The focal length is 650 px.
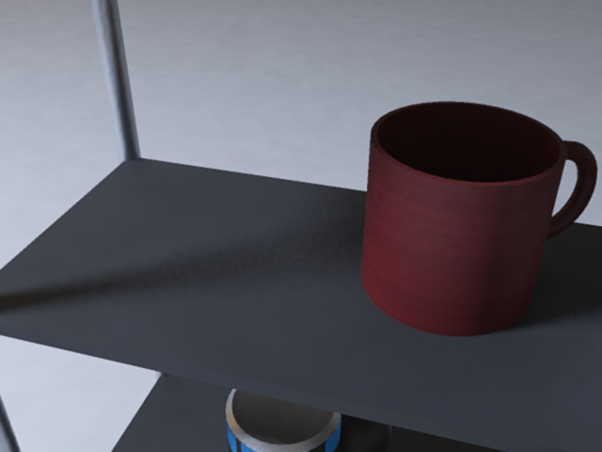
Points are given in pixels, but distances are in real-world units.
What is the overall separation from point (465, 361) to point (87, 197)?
25.9cm

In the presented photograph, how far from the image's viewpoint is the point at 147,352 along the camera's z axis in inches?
11.91

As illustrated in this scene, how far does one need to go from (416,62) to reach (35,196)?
3.855 ft

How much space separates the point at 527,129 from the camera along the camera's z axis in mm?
324

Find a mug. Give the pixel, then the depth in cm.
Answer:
(461,228), 27.8 cm

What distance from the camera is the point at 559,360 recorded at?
29.8 cm

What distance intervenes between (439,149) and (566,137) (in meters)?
1.295

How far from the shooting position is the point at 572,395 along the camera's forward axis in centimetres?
28.0

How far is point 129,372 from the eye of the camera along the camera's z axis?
2.918 ft

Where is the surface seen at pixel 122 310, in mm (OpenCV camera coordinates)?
(-90, 42, 328)

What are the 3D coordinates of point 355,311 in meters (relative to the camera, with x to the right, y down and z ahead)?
(0.027, 0.043, 0.327)

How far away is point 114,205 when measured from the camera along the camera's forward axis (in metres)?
0.412

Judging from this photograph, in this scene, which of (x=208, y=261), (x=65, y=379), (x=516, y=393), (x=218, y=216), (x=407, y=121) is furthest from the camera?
(x=65, y=379)

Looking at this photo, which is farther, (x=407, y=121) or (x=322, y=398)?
(x=407, y=121)

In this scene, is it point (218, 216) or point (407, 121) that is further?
point (218, 216)

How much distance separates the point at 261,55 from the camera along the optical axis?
78.61 inches

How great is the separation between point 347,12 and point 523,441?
2315 millimetres

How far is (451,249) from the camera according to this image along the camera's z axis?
284 mm
